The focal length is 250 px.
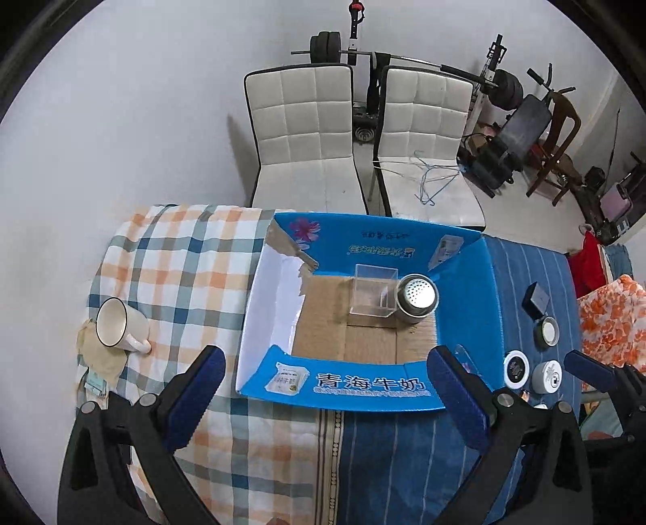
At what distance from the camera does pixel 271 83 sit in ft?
2.169

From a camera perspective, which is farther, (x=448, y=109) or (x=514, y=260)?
(x=448, y=109)

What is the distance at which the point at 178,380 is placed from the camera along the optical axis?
76 mm

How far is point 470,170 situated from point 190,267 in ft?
5.673

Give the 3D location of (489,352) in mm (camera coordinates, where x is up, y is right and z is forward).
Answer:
(-106, 221, 267)

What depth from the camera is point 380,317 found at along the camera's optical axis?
1.263ft

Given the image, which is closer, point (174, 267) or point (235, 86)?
point (174, 267)

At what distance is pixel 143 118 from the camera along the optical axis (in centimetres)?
40.8

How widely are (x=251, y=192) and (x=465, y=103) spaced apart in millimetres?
1124

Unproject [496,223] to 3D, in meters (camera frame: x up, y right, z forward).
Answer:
(0.327, 1.113, 1.291)

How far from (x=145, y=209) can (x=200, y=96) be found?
0.458m

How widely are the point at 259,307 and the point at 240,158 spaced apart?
38.88 inches

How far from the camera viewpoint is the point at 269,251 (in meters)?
0.332

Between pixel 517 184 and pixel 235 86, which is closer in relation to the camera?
pixel 235 86

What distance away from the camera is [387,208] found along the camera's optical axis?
2.725 feet

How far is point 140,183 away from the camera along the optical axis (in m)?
0.478

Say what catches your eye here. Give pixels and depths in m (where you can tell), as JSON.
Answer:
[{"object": "metal shaker tin", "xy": [416, 299], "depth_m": 0.333}, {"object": "clear plastic cube", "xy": [373, 294]}, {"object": "checked cloth", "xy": [181, 258], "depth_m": 0.423}, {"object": "white mug", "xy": [119, 325], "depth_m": 0.324}, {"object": "open blue cardboard box", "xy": [464, 291], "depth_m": 0.335}]

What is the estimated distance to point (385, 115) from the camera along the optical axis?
0.770 m
